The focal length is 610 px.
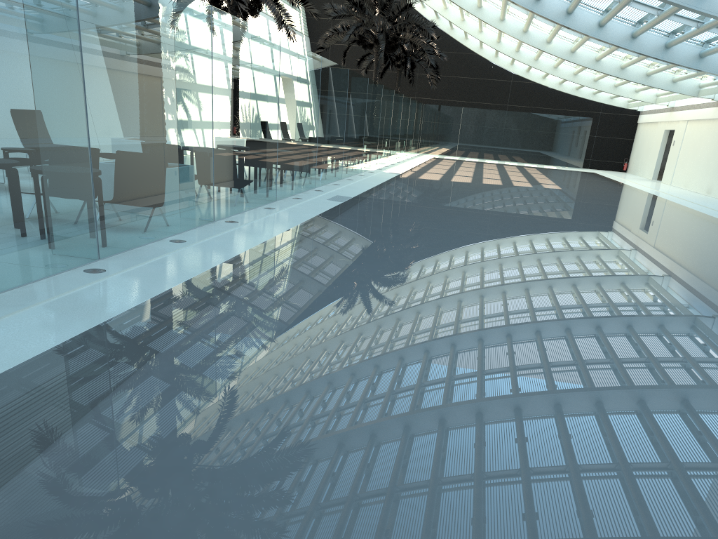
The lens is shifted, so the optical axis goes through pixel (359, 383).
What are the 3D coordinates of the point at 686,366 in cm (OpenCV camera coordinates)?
(251, -13, 469)

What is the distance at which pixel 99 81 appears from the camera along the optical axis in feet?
18.6

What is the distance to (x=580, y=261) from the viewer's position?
8409 millimetres

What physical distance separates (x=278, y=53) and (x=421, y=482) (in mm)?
9588

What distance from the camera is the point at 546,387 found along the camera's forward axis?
4.07m

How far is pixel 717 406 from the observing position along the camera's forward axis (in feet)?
13.2

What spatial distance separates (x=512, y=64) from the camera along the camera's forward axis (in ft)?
110

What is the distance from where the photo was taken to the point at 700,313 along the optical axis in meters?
6.27

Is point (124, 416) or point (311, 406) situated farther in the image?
point (311, 406)

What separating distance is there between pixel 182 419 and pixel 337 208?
8.89m

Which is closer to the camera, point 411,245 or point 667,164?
point 411,245

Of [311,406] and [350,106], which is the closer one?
[311,406]

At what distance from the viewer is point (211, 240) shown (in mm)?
7550

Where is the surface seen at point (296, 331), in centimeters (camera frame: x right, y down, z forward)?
(-48, -40, 471)

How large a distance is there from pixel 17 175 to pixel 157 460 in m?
3.32

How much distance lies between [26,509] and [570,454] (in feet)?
8.43

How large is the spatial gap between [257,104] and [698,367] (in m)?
7.76

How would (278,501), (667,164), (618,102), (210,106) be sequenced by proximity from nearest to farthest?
(278,501) < (210,106) < (667,164) < (618,102)

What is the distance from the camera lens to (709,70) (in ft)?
55.7

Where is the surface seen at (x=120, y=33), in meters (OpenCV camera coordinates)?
(-2.29, -3.36, 5.87)

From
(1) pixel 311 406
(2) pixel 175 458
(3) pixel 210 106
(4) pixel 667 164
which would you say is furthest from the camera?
(4) pixel 667 164

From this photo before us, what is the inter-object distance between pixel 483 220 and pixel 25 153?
27.3 ft

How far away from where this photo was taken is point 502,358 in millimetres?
4529
